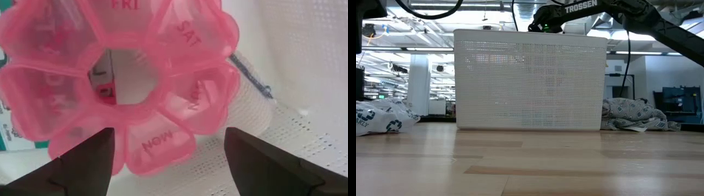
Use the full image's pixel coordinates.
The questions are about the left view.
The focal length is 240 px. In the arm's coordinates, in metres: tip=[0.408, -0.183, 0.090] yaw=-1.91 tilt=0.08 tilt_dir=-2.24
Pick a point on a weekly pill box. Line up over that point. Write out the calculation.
Weekly pill box: pixel (119, 68)
Spot straight below the gripper: (162, 112)
Gap right in the image ≈ -0.024 m
Gap up in the image ≈ 0.016 m
Image right, in the arm's axes = (cos(yaw), sin(yaw)) = (cos(-1.91), sin(-1.91)) = (-0.333, -0.943)
Image up, in the arm's axes = (-sin(yaw), cos(yaw)) = (0.943, -0.333)
Move = gap right × image right + gap up × image up = -0.024 × (-0.333, -0.943) + 0.016 × (0.943, -0.333) = (0.023, 0.017) m
Goal = tip + move = (0.408, -0.183) + (0.023, 0.017) = (0.431, -0.166) m
Length of the move = √(0.023² + 0.017²) = 0.029 m
Already lined up (within 0.02 m)? 0.029 ≥ 0.02, so no
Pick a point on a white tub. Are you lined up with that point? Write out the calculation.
White tub: pixel (324, 42)
Spot straight below the gripper: (162, 112)
Gap right in the image ≈ 0.110 m
Gap up in the image ≈ 0.033 m
Image right, in the arm's axes = (cos(yaw), sin(yaw)) = (cos(-1.91), sin(-1.91)) = (-0.333, -0.943)
Image up, in the arm's axes = (-sin(yaw), cos(yaw)) = (0.943, -0.333)
Move = gap right × image right + gap up × image up = 0.110 × (-0.333, -0.943) + 0.033 × (0.943, -0.333) = (-0.006, -0.115) m
Goal = tip + move = (0.408, -0.183) + (-0.006, -0.115) = (0.402, -0.298) m
Length of the move = √((-0.006)² + (-0.115)²) = 0.115 m
Lined up (within 0.02 m)? 0.115 ≥ 0.02, so no
